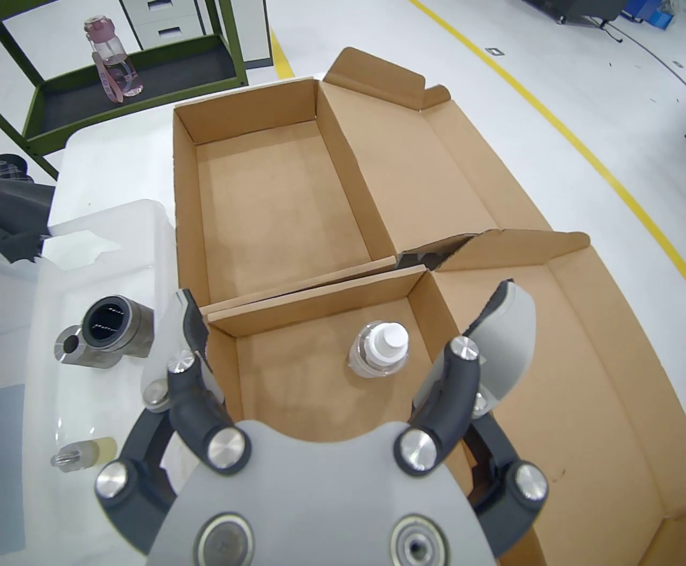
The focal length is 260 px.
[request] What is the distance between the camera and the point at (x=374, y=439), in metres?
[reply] Roughly 0.060 metres.
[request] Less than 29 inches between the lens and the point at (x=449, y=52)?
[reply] No.
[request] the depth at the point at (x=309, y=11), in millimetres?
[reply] Roughly 1940 millimetres.
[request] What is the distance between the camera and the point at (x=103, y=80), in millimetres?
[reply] Roughly 700 millimetres.
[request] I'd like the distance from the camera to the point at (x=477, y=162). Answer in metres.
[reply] Roughly 0.395 metres.
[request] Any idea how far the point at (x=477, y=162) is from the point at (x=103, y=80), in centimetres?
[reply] Roughly 104.8 centimetres.
